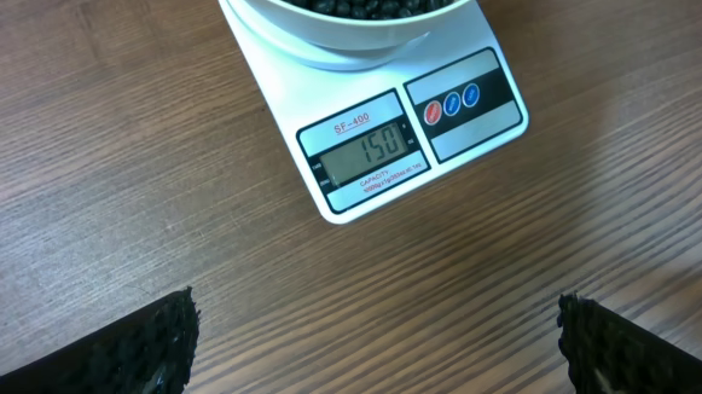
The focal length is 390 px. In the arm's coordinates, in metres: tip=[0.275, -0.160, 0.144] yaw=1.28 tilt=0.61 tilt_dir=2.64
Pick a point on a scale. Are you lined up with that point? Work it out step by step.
Scale: pixel (412, 128)
Going straight down, the gripper lands at: (350, 263)
Error right in the picture ~ 0.035 m
Error up in the picture ~ 0.085 m
Picture right, in the arm's axes = (cos(yaw), sin(yaw)) = (cos(1.28), sin(1.28)) = (0.287, 0.958)
Picture up, in the arm's axes = (-sin(yaw), cos(yaw)) = (-0.958, 0.287)
Move = error right * picture right + error up * picture up = 0.035 * (0.287, 0.958) + 0.085 * (-0.958, 0.287) = (-0.071, 0.058) m
Target = tip + move = (0.275, -0.160) + (-0.071, 0.058) = (0.204, -0.102) m
Distance to move = sqrt((-0.071)**2 + 0.058**2) = 0.092 m
Lined up (within 0.02 m)? 0.092 >= 0.02, so no
